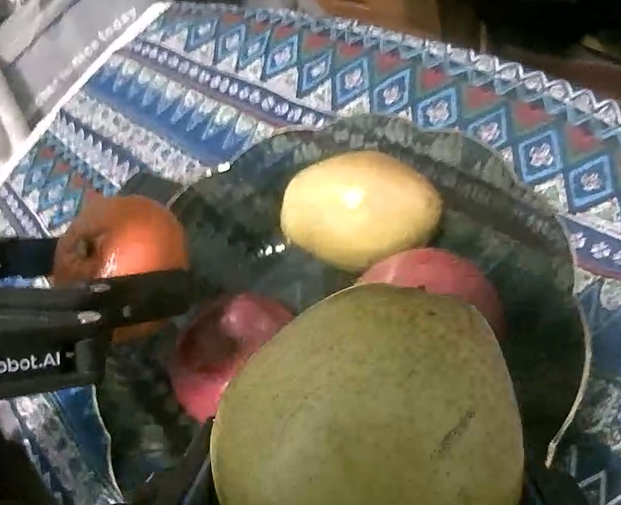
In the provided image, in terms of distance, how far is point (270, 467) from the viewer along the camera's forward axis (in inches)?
3.03

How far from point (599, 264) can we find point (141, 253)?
213 mm

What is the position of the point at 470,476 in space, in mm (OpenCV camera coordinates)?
(29, 40, 72)

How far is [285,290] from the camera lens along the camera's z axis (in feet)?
0.855

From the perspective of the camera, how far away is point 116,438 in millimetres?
205

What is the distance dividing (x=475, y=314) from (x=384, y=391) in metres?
0.030

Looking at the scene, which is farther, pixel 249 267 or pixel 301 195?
pixel 249 267

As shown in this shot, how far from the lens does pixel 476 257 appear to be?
0.700 ft

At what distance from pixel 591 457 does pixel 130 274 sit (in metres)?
0.193

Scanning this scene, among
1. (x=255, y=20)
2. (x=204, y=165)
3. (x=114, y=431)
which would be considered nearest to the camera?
(x=114, y=431)

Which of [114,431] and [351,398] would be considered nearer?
[351,398]

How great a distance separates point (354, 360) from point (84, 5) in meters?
0.543

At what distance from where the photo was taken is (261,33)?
0.372 metres

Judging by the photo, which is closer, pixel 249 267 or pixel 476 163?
pixel 476 163

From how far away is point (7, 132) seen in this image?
420 mm

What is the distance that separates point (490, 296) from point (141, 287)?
13.2 cm

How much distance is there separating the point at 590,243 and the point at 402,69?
173 millimetres

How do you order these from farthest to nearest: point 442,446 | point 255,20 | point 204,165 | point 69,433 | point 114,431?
point 255,20 → point 204,165 → point 69,433 → point 114,431 → point 442,446

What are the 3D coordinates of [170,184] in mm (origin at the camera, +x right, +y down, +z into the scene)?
(-108, -54, 344)

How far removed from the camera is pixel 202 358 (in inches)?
7.79

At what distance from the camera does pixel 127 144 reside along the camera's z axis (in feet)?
1.269

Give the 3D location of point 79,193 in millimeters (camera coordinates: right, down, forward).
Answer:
(-209, -58, 378)

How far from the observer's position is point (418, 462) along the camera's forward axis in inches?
2.82
